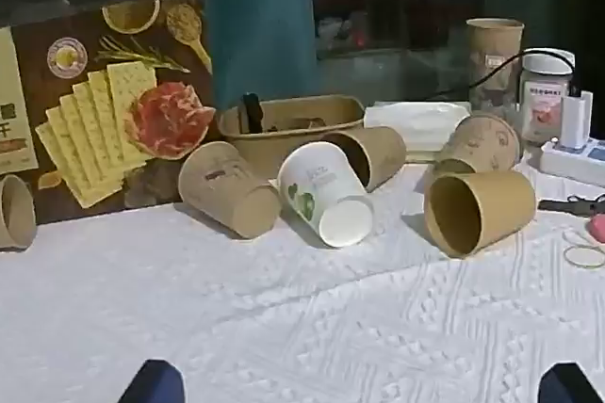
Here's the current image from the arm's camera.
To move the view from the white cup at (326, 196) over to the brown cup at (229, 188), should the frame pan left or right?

left

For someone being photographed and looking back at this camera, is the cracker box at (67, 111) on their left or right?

right

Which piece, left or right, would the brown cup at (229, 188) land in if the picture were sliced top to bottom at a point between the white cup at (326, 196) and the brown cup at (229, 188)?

left

